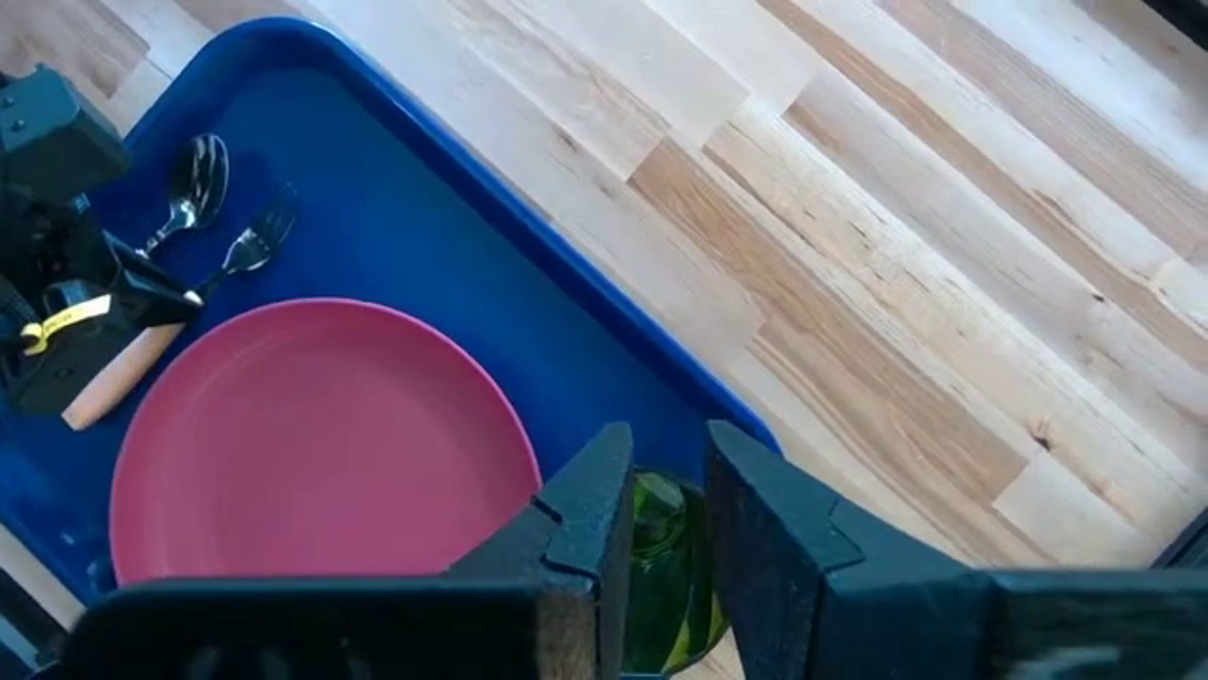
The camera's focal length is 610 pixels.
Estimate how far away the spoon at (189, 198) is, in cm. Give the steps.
Real size ≈ 3.2 cm
Opposite edges: (170, 191), (218, 210)
Size in the image = √((218 − 170)² + (210 − 191)²) = 52 px
Depth = focal length × real size / size in the image = 610 × 3.2 / 52 = 37.5 cm
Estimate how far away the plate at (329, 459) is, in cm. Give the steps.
Real size ≈ 23.3 cm
Opposite edges: (123, 443), (523, 433)
Size in the image = √((523 − 123)² + (443 − 433)²) = 400 px
Depth = focal length × real size / size in the image = 610 × 23.3 / 400 = 35.5 cm
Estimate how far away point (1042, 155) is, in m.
0.356
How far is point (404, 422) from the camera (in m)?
0.368
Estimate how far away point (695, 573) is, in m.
0.357
